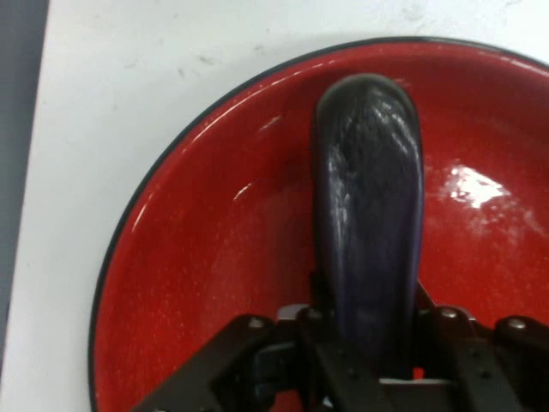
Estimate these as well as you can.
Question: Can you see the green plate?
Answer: No

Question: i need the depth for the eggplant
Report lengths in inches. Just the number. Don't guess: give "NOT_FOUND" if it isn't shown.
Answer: 6.2

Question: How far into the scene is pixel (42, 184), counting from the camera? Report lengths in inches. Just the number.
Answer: 10.0

